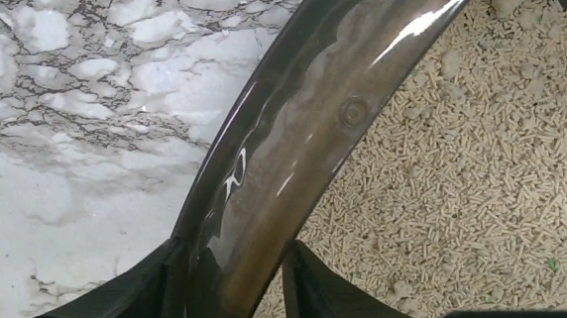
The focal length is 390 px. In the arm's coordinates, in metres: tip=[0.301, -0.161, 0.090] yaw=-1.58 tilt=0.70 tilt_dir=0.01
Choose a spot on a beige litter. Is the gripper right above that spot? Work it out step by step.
Beige litter: at (442, 217)
Where the gripper would land: (235, 247)
Gap right in the picture ≈ 0.108 m
Gap up in the picture ≈ -0.001 m
Picture right, in the arm's axes = (cos(yaw), sin(yaw)) = (cos(-1.58), sin(-1.58)) = (-0.009, -1.000)
Picture up, in the arm's axes = (-sin(yaw), cos(yaw)) = (1.000, -0.009)
Move = gap right × picture right + gap up × picture up = 0.108 × (-0.009, -1.000) + (-0.001) × (1.000, -0.009) = (-0.002, -0.108) m
New position = tip + move = (0.301, -0.161) + (-0.002, -0.108) = (0.299, -0.269) m
Distance to move = √((-0.002)² + (-0.108)²) = 0.108 m
Lined up (within 0.02 m)? 0.108 ≥ 0.02, so no
